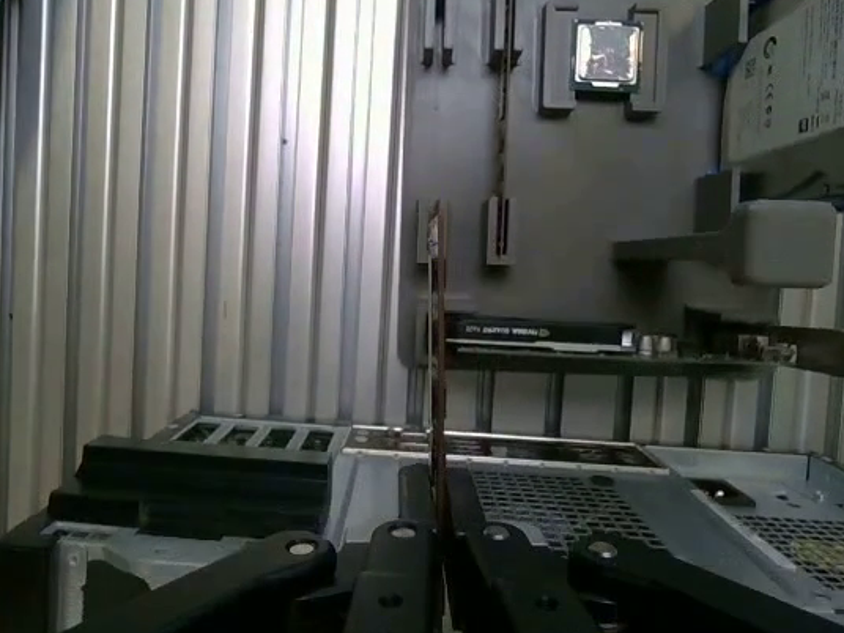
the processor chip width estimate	1.3 inches
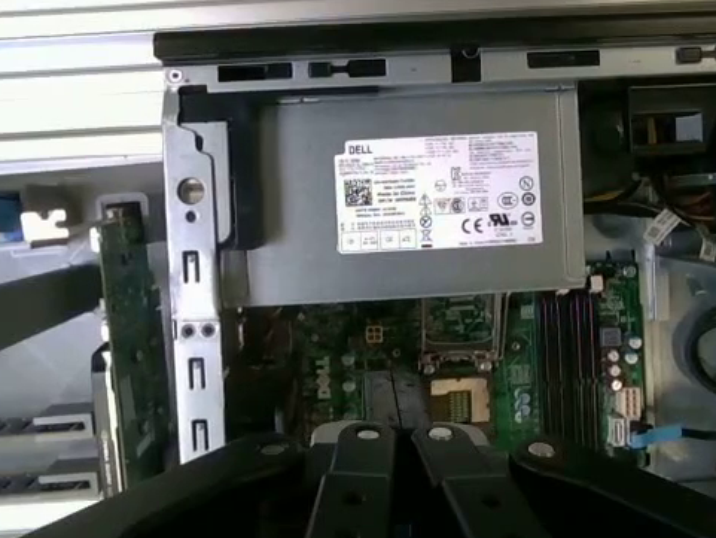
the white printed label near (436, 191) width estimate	1.7 inches
